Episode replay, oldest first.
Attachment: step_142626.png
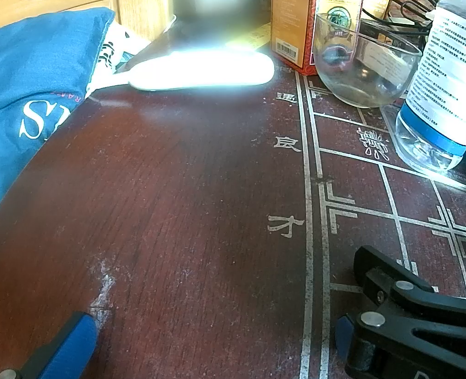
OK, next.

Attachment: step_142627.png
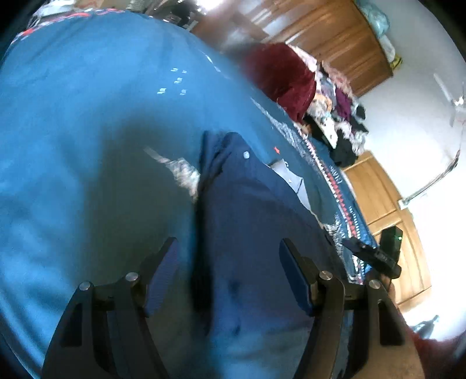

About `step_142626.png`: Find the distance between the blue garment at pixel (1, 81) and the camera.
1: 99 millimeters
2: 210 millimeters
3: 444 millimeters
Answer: 2
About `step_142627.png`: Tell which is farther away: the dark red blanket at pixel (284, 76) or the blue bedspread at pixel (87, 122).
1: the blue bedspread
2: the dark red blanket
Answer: 2
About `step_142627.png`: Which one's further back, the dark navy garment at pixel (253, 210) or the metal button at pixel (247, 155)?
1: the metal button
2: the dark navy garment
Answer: 1
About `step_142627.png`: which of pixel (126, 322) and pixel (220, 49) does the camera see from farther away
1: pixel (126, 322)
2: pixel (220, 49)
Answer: 2
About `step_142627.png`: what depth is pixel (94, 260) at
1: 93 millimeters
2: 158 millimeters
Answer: 1
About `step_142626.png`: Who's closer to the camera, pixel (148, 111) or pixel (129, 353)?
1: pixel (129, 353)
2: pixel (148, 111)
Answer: 1
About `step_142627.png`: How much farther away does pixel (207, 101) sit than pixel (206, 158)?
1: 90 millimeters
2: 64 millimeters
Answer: 1
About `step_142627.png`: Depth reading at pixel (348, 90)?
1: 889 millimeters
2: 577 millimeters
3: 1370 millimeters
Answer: 3
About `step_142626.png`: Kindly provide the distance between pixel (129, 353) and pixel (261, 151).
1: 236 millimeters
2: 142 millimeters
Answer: 2
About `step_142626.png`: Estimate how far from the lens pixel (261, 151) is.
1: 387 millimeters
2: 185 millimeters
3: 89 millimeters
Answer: 2
